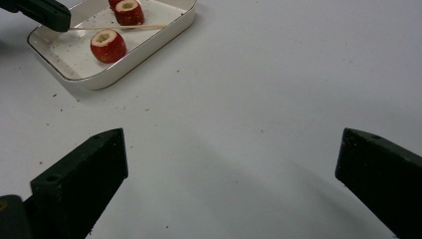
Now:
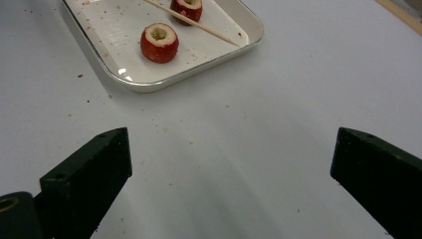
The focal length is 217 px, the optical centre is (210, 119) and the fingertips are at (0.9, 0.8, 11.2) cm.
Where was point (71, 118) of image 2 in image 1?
[49, 126]
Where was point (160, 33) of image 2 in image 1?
[104, 37]
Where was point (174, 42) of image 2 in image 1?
[116, 38]
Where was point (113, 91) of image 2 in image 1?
[81, 95]
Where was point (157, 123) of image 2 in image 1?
[117, 106]
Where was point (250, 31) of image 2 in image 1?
[187, 6]
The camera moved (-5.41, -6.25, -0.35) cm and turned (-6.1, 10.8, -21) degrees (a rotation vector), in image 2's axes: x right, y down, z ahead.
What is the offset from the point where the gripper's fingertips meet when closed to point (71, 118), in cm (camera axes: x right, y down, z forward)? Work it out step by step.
Match in image 1: (49, 126)
Lens distortion: small
With the camera's turn undone = (49, 126) rotated by (6.1, -10.8, 21) degrees = (-14, 24)
Parallax in y = 24 − 118 = -94 px
Pixels from centre = 24 − 119 = -95 px
Depth = (focal length × move down − pixels from centre × move ahead) / parallax = (217 × (-6.25) − (-95) × (-0.35)) / (-94) = (-1356.25 − 33.25) / (-94) = -1389.5 / (-94) = 14.8 cm
Right of the camera = (x − centre x) × depth / focal length = (71 − 210) × 14.8 / 217 = -9.5 cm
Down from the camera = (y − centre y) × depth / focal length = (118 − 119) × 14.8 / 217 = -0.1 cm
Offset = (right, down, depth) − fingertips = (-9.5, -0.1, 14.8) − (0.9, 0.8, 11.2) = (-10.4, -0.9, 3.6) cm
If I closed now, would that point be between the fingertips? no
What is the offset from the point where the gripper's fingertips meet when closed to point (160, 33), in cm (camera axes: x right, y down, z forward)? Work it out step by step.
Match in image 1: (104, 37)
Lens distortion: small
With the camera's turn undone = (104, 37) rotated by (6.1, -10.8, 21) degrees = (89, -48)
Parallax in y = -48 − 33 = -81 px
Pixels from centre = -48 − 119 = -167 px
Depth = (focal length × move down − pixels from centre × move ahead) / parallax = (217 × (-6.25) − (-167) × (-0.35)) / (-81) = (-1356.25 − 58.45) / (-81) = -1414.7 / (-81) = 17.5 cm
Right of the camera = (x − centre x) × depth / focal length = (160 − 210) × 17.5 / 217 = -4.0 cm
Down from the camera = (y − centre y) × depth / focal length = (33 − 119) × 17.5 / 217 = -6.9 cm
Offset = (right, down, depth) − fingertips = (-4.0, -6.9, 17.5) − (0.9, 0.8, 11.2) = (-4.9, -7.7, 6.3) cm
If I closed now, would that point be between the fingertips? no
